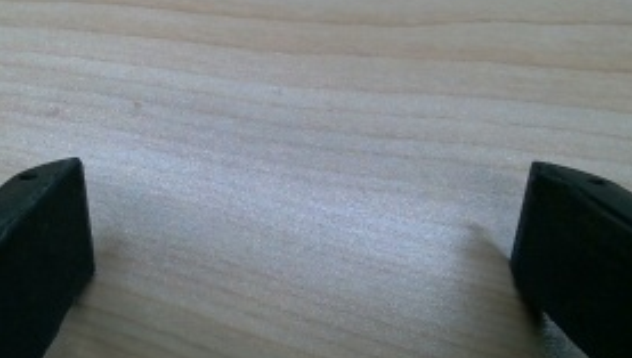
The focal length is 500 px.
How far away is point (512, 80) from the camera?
0.437 feet

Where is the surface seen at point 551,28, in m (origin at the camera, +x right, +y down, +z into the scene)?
(0.064, -0.041, 0.143)

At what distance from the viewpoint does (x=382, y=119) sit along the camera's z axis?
0.405 ft

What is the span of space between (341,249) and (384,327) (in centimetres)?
1.8

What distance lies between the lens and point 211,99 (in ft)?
0.39

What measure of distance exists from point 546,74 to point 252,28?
7.8cm

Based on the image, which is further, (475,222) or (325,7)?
(325,7)

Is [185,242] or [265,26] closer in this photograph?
[185,242]

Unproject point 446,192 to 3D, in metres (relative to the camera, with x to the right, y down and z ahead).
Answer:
(0.029, 0.003, 0.118)

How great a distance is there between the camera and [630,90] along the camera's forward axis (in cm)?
13.6

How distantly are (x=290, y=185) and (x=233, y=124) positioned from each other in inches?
0.82

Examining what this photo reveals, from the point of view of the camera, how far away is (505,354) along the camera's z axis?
10.4 centimetres

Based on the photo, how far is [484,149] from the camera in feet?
0.41

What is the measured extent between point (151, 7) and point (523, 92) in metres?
0.10

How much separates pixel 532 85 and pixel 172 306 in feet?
0.34

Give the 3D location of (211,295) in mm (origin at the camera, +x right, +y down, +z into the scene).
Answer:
(-22, 24, 101)

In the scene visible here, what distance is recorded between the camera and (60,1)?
0.418 feet

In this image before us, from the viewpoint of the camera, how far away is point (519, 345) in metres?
0.10

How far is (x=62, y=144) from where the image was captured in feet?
0.36

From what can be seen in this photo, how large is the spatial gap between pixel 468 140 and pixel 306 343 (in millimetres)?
62

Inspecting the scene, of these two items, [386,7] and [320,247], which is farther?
[386,7]
